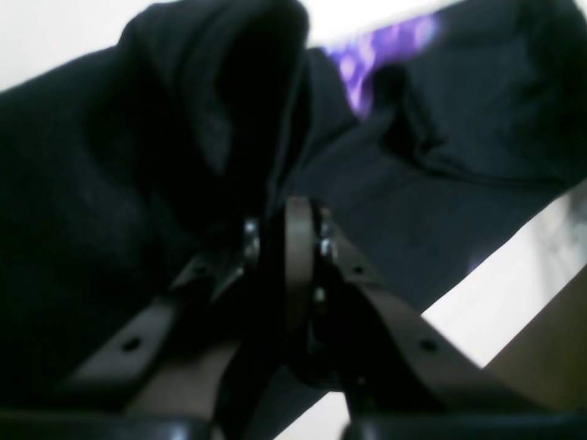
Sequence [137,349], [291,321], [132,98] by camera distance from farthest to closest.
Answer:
[132,98] → [291,321] → [137,349]

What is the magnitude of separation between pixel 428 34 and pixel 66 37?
203 mm

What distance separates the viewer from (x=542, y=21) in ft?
0.83

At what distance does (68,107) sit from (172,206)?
58mm

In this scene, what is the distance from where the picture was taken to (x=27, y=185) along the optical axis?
129 millimetres

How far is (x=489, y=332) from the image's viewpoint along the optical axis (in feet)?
0.75

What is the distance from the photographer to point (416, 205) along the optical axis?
0.21 meters

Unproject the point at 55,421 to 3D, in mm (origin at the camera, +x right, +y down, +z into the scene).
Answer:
(-29, 24, 38)

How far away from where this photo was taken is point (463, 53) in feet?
0.72

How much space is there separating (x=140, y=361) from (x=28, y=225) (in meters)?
0.11

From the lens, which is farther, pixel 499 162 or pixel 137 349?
pixel 499 162

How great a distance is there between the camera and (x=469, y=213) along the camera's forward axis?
0.23 m

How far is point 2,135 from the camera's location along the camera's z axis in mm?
127

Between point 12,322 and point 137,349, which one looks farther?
point 12,322

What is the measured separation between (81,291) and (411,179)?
0.18 m

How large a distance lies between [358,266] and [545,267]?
242mm

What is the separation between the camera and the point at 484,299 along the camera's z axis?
9.05 inches

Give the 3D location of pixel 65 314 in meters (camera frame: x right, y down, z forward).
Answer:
(-0.091, 0.038, 0.129)

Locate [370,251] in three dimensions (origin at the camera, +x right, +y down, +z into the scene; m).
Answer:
(0.046, 0.019, 0.198)

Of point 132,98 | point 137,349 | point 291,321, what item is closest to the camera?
point 137,349

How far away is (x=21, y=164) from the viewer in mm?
129

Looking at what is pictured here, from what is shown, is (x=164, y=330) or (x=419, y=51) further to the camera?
(x=419, y=51)

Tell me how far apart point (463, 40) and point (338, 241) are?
200mm
